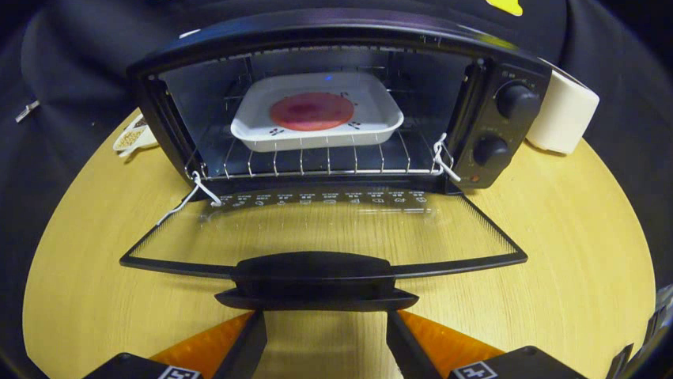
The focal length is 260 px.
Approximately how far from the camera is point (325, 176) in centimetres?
23.9

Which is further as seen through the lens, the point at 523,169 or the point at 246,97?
the point at 523,169

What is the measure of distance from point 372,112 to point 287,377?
27.0 centimetres

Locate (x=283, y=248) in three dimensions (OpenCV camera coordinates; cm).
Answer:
(-4.7, 6.0, 22.3)

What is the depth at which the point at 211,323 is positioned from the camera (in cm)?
17.5

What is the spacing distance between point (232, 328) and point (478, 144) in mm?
243

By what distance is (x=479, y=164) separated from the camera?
21.4cm

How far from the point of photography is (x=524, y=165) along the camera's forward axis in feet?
1.020

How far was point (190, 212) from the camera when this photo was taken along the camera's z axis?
248 millimetres

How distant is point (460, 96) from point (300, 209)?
188 mm

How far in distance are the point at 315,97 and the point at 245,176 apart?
11.5 cm

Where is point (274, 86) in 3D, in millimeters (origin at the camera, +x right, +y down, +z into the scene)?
(-68, -136, 268)

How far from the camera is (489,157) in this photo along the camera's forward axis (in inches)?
7.79

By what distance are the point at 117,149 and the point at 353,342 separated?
1.703 ft

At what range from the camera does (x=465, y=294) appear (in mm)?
195

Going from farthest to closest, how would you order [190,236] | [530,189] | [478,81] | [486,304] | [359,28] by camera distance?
[530,189], [190,236], [486,304], [478,81], [359,28]

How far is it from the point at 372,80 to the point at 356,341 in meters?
0.296

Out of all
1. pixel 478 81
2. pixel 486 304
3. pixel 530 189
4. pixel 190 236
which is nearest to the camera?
pixel 478 81

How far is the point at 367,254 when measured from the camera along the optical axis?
220mm

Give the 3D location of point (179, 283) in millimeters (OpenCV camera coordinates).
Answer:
(-149, 100, 198)

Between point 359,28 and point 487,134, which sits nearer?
point 359,28

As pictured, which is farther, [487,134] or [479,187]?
[479,187]

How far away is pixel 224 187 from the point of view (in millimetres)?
247
